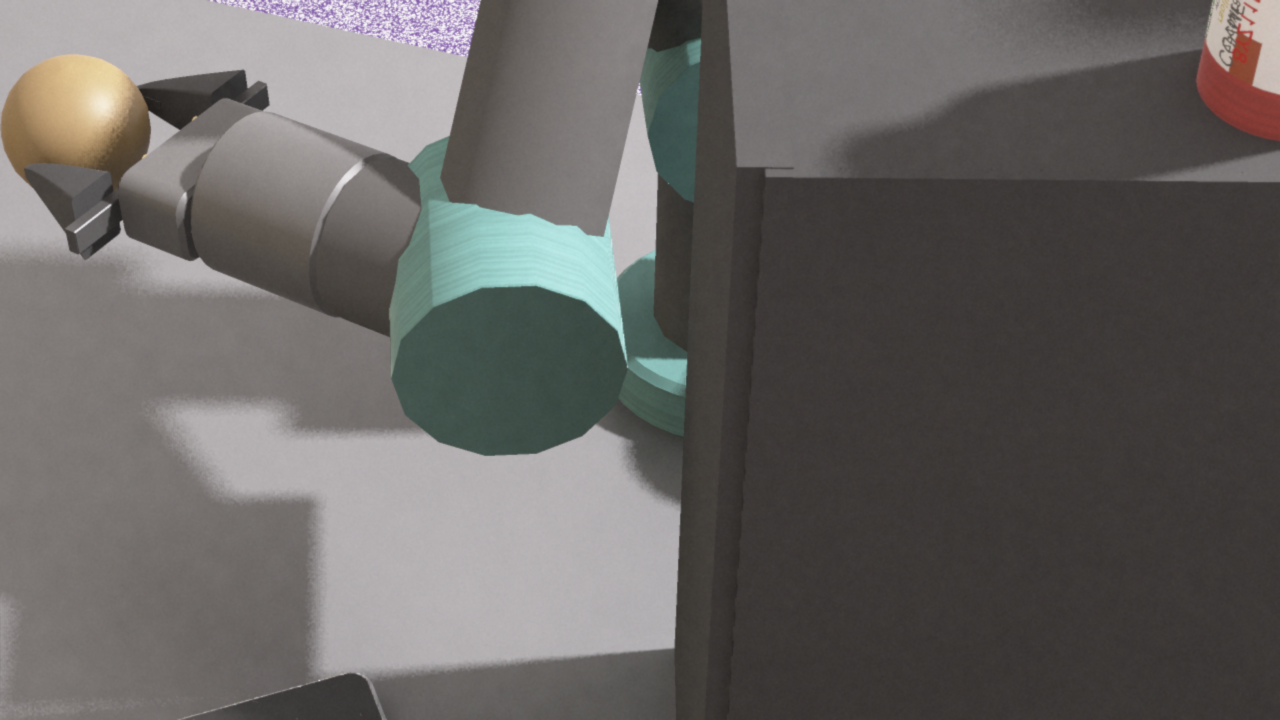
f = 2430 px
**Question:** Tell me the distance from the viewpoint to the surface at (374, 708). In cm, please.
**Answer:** 106.0

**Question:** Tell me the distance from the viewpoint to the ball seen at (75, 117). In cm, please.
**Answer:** 107.2

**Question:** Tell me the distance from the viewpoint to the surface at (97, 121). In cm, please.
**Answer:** 107.5

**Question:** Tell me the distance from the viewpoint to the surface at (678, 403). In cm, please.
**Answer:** 117.9

